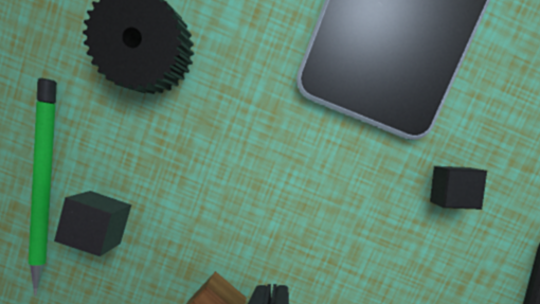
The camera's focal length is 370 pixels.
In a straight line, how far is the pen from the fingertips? It measures 14.1 cm.
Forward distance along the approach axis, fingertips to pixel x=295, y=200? 5.4 cm in the pointing direction.
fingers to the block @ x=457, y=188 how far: The gap is 10.6 cm.
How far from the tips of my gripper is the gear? About 13.7 cm.
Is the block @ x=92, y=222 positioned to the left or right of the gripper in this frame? That's left.
